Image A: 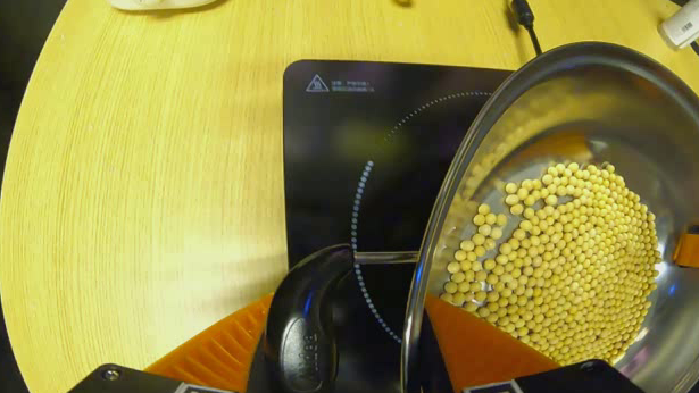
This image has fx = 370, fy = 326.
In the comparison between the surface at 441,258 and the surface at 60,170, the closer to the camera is the surface at 441,258.
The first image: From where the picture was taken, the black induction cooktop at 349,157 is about 19.4 centimetres away.
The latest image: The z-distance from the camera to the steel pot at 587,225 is 18.4 centimetres.
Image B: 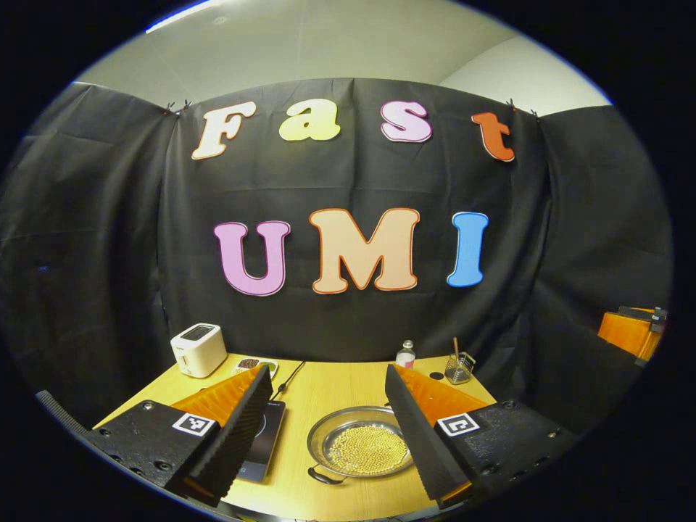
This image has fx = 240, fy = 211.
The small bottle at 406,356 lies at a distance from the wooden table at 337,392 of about 24.6 centimetres.
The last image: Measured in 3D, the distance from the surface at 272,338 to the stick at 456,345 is 64.5 centimetres.
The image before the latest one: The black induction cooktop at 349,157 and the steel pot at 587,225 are 14.9 centimetres apart.
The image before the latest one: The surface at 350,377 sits 17.3 centimetres from the camera.
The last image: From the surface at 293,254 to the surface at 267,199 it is 22.4 centimetres.
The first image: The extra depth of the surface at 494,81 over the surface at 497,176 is 4.8 centimetres.
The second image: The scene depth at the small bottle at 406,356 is 60.7 centimetres.
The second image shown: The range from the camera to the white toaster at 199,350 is 59.1 centimetres.
